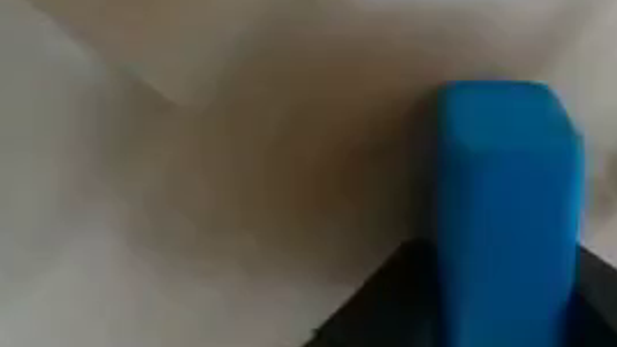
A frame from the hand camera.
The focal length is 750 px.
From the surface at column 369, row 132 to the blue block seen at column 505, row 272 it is 3.0 centimeters.
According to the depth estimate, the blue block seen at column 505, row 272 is 7.8 centimeters from the camera.
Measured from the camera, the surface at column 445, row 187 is 8.0 centimeters away.
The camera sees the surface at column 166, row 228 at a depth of 10.2 centimeters.
